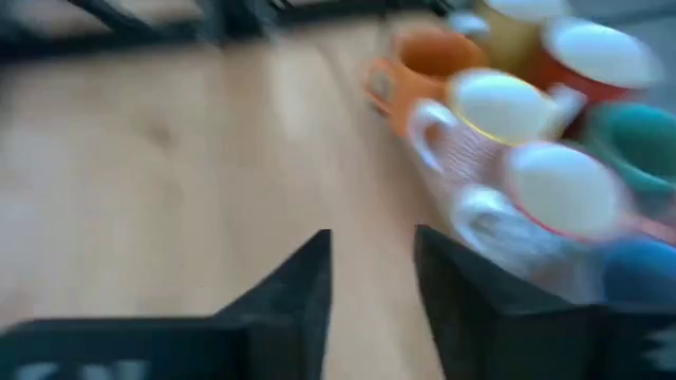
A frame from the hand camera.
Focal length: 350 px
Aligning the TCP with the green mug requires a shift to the right.
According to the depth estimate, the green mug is 0.32 m from the camera.
